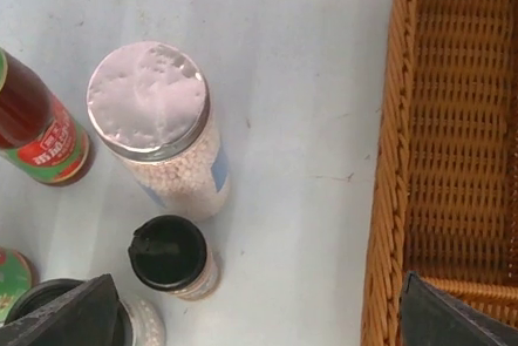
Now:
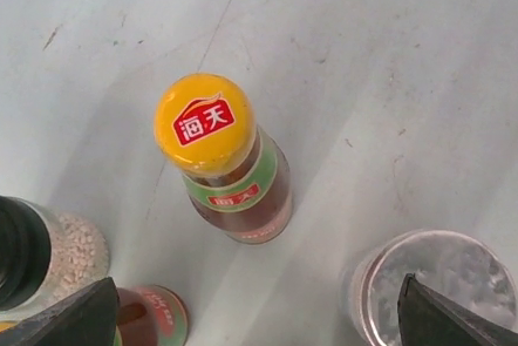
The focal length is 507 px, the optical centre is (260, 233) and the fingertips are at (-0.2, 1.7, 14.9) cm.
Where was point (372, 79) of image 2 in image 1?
[126, 23]
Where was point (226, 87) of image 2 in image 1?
out of view
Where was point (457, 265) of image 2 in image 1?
[149, 62]
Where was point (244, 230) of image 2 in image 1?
[21, 140]
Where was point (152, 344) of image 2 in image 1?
out of view
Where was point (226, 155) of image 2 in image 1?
out of view
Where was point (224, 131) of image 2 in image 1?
out of view
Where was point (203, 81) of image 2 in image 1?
out of view
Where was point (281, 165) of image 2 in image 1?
[21, 68]
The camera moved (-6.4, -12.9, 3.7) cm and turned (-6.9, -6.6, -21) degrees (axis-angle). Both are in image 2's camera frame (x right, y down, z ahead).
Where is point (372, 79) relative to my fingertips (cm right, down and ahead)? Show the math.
Match in image 1: (126, 23)
Lens distortion: small
Corrected for the turn = (126, 23) rotated by (6.9, 6.6, 21) degrees = (278, -74)
Parallax in y = -74 - 79 = -153 px
Pixels from centre = -74 - 233 = -307 px
Depth = (focal length × move down - pixels from centre × move ahead) / parallax = (507 × (-12.9) - (-307) × 3.7) / (-153) = (-6540.3 - (-1135.9)) / (-153) = -5404.4 / (-153) = 35.3 cm
Right of the camera = (x - centre x) × depth / focal length = (372 - 260) × 35.3 / 507 = 7.8 cm
Down from the camera = (y - centre y) × depth / focal length = (79 - 233) × 35.3 / 507 = -10.7 cm
Offset = (right, down, depth) - fingertips = (7.8, -10.7, 35.3) - (-0.2, 1.7, 14.9) = (8.0, -12.4, 20.4) cm
Between the fingers? no
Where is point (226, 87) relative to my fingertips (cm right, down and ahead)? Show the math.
Match in image 1: out of view, so can't triangulate
Estimated depth ≈ 16.4 cm
Right of the camera = (x - centre x) × depth / focal length = (226 - 260) × 16.4 / 507 = -1.1 cm
Down from the camera = (y - centre y) × depth / focal length = (87 - 233) × 16.4 / 507 = -4.7 cm
Offset = (right, down, depth) - fingertips = (-1.1, -4.7, 16.4) - (-0.2, 1.7, 14.9) = (-0.9, -6.4, 1.5) cm
Between the fingers? no
